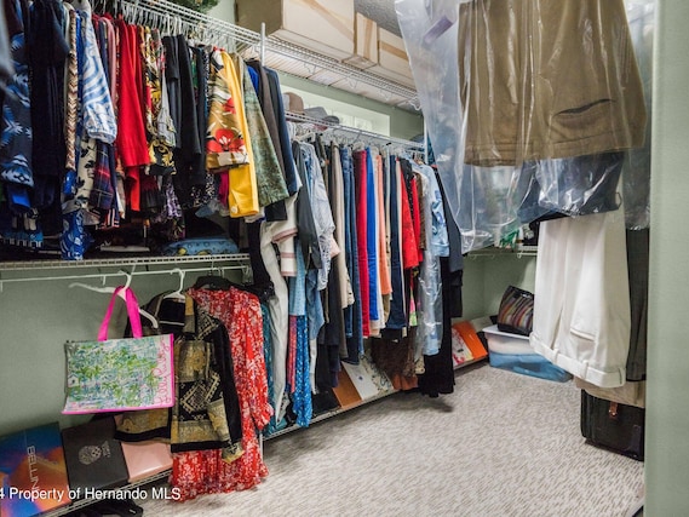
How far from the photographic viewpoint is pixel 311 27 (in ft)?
7.16

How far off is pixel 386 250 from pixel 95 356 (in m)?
1.42

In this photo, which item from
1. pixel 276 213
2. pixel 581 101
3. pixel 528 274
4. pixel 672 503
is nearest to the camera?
pixel 672 503

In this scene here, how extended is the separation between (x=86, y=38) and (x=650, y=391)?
5.60 feet

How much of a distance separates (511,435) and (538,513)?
66cm

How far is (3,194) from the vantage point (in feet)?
3.91

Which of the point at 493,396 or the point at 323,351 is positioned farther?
the point at 493,396

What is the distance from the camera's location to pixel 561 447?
2089mm

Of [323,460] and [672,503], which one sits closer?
[672,503]

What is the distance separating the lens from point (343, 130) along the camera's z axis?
231 cm

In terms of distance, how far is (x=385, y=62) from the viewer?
262 cm

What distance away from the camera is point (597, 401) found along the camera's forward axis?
2041 mm

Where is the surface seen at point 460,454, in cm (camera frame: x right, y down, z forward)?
(58, 98, 203)

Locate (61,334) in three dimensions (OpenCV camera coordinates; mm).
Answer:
(-1277, 344, 1847)

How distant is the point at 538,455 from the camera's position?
2.01 metres

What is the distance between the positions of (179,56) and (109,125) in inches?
18.0

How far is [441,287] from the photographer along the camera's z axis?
8.12ft

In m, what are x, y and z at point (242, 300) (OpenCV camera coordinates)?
(-0.45, 0.19, 1.82)

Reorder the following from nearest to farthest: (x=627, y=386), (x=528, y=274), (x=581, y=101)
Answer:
(x=581, y=101)
(x=627, y=386)
(x=528, y=274)

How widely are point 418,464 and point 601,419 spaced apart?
956 mm

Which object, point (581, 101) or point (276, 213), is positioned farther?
point (276, 213)

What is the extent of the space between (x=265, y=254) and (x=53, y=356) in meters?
1.05

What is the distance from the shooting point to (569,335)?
100cm
